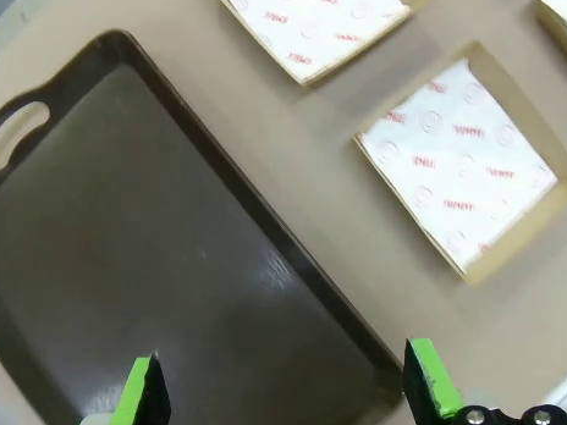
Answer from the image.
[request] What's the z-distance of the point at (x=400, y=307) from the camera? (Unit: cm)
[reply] Depth: 32.9 centimetres.
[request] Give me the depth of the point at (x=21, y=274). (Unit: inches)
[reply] I'd say 14.0 inches.
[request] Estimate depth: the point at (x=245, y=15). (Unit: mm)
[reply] The depth is 345 millimetres.
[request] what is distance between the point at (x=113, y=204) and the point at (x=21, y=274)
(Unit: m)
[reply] Straight line: 0.118 metres.
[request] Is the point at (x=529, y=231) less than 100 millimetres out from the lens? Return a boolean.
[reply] False
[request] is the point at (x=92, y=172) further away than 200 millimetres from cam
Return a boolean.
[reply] True
